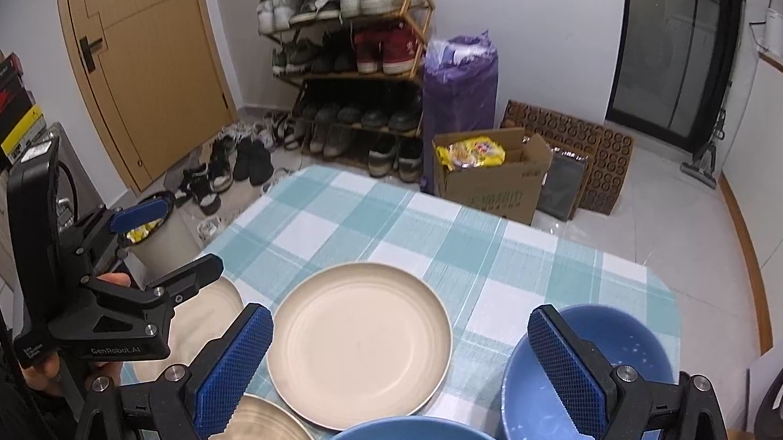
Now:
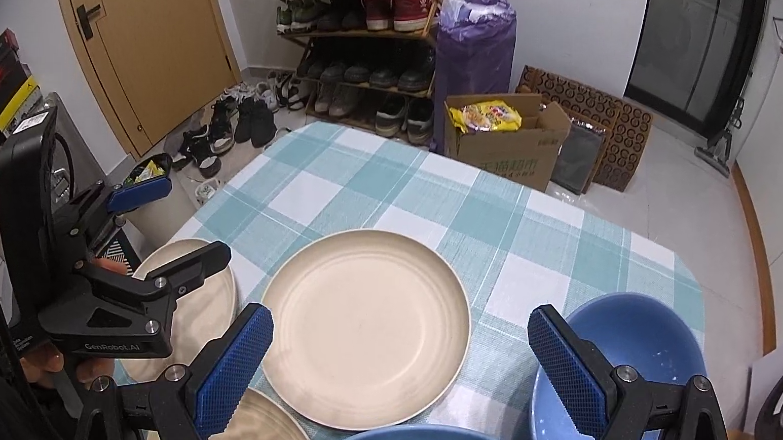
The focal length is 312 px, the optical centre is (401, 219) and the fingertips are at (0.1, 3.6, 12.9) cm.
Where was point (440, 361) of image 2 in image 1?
[427, 373]
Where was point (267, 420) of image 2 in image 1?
[270, 425]
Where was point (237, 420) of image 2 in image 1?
[239, 426]
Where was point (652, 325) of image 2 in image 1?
[621, 334]
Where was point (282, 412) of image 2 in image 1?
[285, 415]
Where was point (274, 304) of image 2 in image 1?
[280, 327]
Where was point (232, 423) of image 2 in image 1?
[232, 426]
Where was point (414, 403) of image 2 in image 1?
[405, 408]
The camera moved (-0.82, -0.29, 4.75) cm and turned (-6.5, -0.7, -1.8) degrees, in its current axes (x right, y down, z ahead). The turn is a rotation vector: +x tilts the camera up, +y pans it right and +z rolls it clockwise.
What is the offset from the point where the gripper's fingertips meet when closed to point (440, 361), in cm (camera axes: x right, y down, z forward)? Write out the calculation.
Same point in image 1: (427, 373)
Lens distortion: too large to triangulate
Estimated depth ≈ 23.6 cm
Right of the camera ≈ 3.2 cm
Down from the camera ≈ 11.7 cm
From the fingertips = (right, down, depth) - fingertips = (3.2, 11.7, 23.6) - (0.1, 3.6, 12.9) = (3.1, 8.1, 10.7) cm
Between the fingers? no
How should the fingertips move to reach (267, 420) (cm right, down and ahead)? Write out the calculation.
Same point in image 1: (270, 425)
Lens distortion: too large to triangulate
Estimated depth ≈ 20.2 cm
Right of the camera ≈ -11.2 cm
Down from the camera ≈ 16.7 cm
From the fingertips = (right, down, depth) - fingertips = (-11.2, 16.7, 20.2) - (0.1, 3.6, 12.9) = (-11.3, 13.1, 7.3) cm
Between the fingers? no
